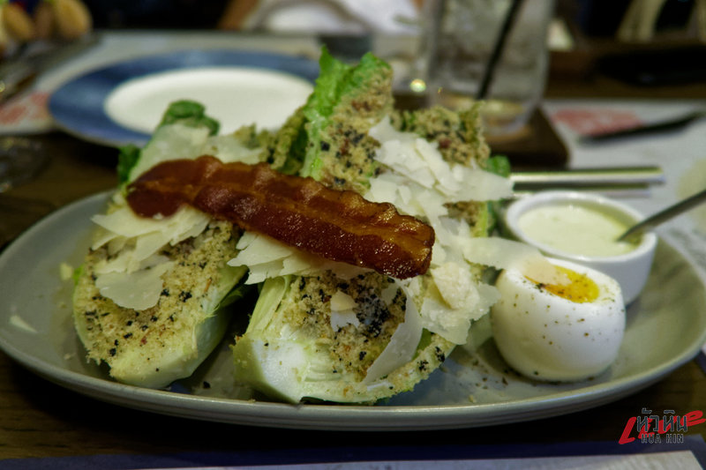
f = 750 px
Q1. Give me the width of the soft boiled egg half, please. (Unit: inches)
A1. 1.8in.

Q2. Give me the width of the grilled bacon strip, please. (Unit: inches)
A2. 0.9in.

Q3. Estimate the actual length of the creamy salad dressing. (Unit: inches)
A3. 2.0in.

